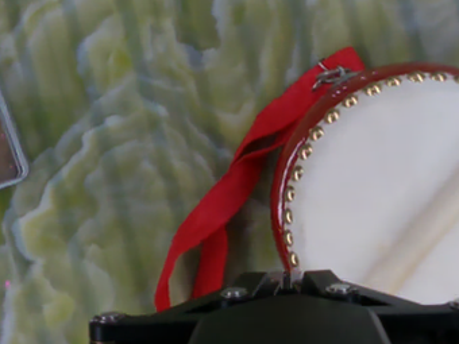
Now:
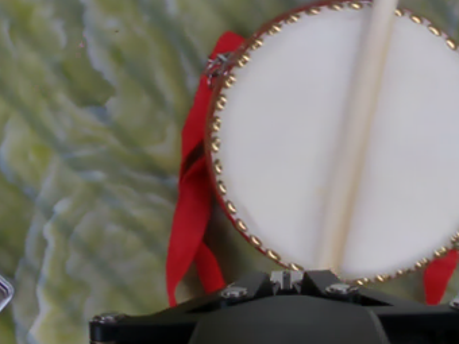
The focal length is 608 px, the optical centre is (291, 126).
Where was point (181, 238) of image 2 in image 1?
[204, 216]
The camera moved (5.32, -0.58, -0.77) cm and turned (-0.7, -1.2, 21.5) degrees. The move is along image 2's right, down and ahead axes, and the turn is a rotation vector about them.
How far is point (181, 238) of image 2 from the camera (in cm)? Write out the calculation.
Match in image 1: (204, 216)
Lens distortion: small
Without the rotation = (204, 216) rotated by (0.7, 1.2, -21.5) degrees = (254, 232)
Parallax in x = 254 - 181 = 73 px
Pixels from centre = 254 - 291 = -37 px
Depth = (focal length × move right - pixels from centre × move ahead) / parallax = (608 × 5.32 - (-37) × (-0.77)) / 73 = (3234.56 - 28.49) / 73 = 3206.07 / 73 = 43.9 cm
